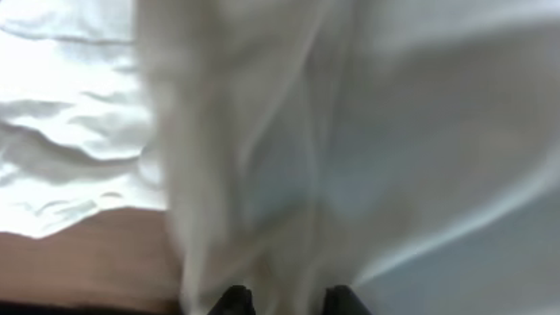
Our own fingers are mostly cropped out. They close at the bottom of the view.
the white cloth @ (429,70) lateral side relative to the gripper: right
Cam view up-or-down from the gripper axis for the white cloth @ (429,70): up
